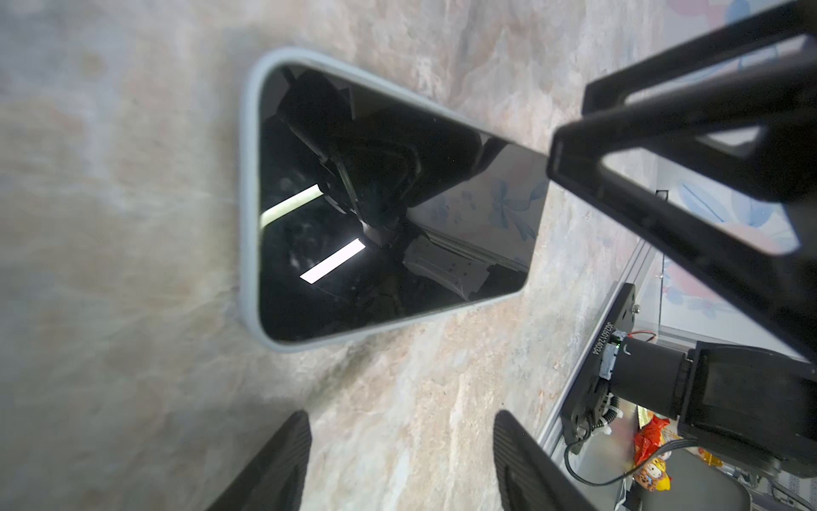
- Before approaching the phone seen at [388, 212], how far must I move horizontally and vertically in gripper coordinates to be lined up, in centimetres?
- 0.3cm to the left and 5.8cm up.
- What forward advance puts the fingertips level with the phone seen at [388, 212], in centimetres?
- 3.5cm.
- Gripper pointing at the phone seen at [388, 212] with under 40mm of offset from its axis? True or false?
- False.
